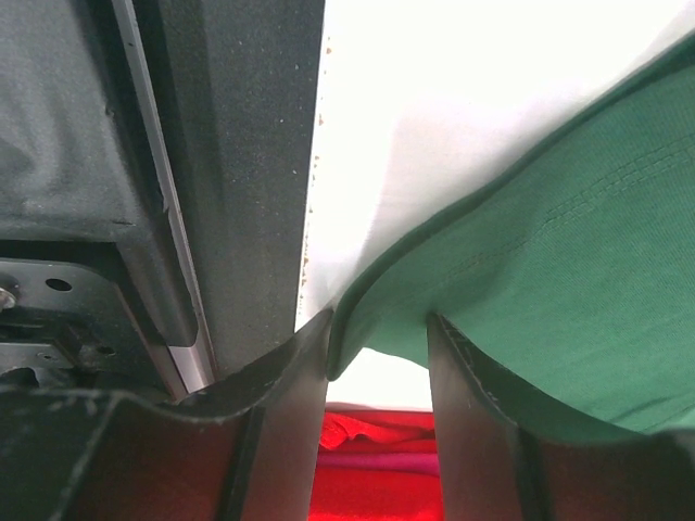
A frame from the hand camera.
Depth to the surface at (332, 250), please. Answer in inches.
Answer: 4.8
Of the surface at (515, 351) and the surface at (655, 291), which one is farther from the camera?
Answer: surface at (515, 351)
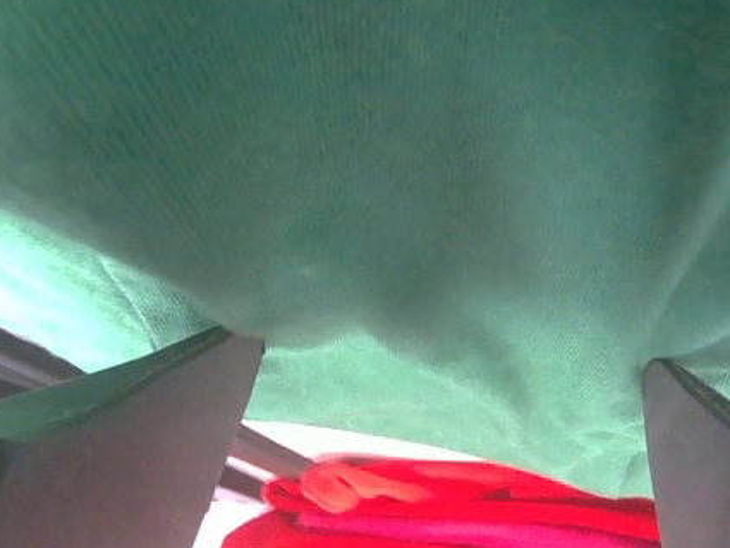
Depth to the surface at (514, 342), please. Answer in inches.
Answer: 5.0
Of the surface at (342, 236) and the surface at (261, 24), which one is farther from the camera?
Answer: surface at (342, 236)
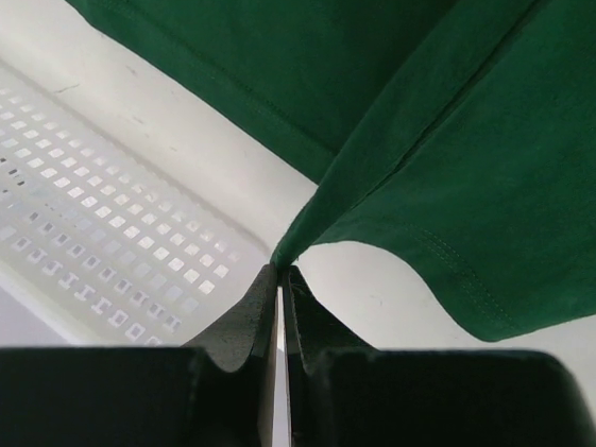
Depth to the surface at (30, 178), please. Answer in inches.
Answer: 9.0
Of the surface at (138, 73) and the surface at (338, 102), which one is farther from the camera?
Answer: surface at (138, 73)
